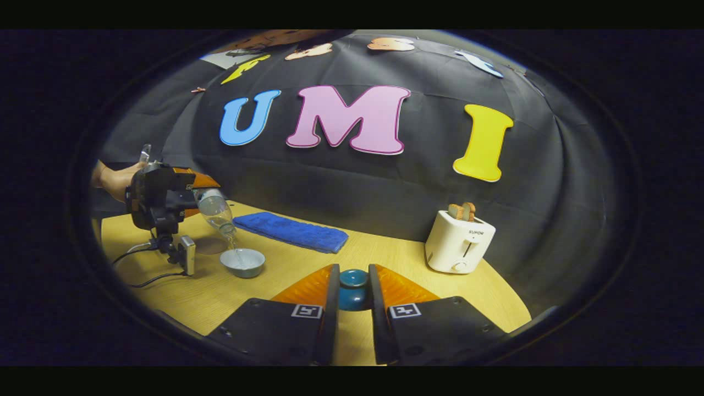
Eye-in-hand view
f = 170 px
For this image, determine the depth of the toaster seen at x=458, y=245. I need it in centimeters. 31.4 centimetres
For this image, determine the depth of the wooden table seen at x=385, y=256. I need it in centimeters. 41.7 centimetres
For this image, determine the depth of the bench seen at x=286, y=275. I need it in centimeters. 27.8 centimetres
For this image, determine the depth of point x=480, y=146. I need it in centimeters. 36.4 centimetres
